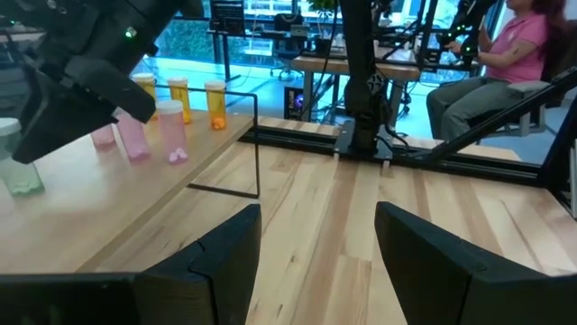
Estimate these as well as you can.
To push the white cap at (11, 126) away from the bottle at (169, 108), which side of the white cap at (11, 126) does my hand go on, left or right, from the camera's view?

right

If a sheet were pulled sideways across the picture so it covered the bottle at (169, 108) before the white cap at (11, 126), which side would it come from, left or right?

right

